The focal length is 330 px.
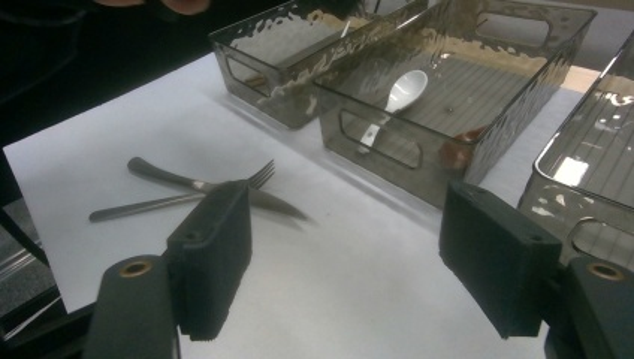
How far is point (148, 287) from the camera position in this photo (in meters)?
0.06

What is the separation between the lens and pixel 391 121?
24.7 cm

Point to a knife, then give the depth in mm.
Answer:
(174, 177), 336 mm

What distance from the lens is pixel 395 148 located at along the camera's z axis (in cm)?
32.7

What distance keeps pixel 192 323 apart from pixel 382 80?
35.2cm

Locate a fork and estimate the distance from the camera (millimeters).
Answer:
(186, 198), 314 millimeters

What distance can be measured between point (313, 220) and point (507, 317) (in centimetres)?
21.4

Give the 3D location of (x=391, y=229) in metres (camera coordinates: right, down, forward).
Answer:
(0.060, 0.040, 0.265)

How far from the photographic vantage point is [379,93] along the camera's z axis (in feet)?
1.25

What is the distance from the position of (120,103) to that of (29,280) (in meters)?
0.98

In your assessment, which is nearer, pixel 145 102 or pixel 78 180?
pixel 78 180

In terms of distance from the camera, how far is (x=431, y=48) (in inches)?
16.61

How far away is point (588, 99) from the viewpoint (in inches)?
9.49

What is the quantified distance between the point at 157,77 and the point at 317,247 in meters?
0.51

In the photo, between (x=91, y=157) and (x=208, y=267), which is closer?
(x=208, y=267)

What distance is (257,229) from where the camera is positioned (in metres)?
0.28

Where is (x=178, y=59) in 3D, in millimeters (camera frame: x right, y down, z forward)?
(-264, -232, 620)

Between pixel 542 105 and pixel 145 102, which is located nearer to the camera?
pixel 542 105

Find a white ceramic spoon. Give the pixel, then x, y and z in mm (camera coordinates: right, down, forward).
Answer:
[396, 93], at (91, -98, 367)

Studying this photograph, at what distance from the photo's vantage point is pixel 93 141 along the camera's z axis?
0.41m
